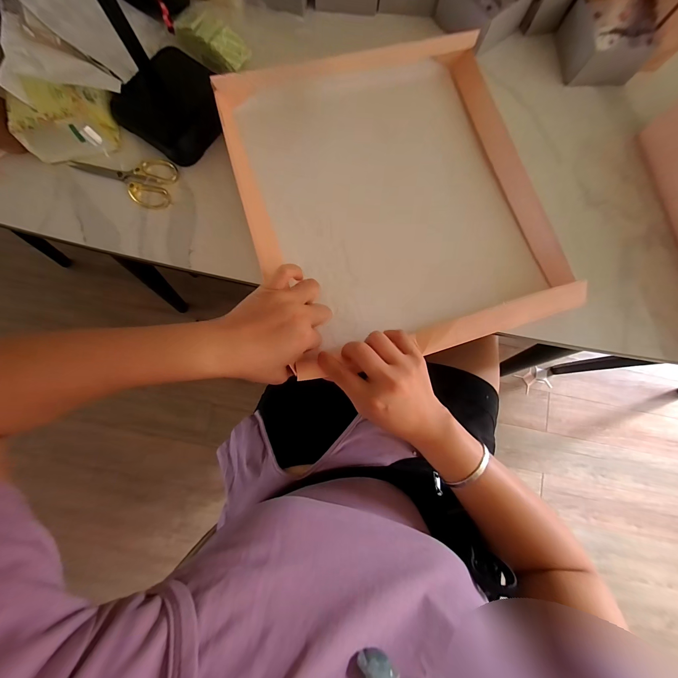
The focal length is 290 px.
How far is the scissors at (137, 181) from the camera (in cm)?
36.2
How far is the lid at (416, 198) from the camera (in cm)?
34.1
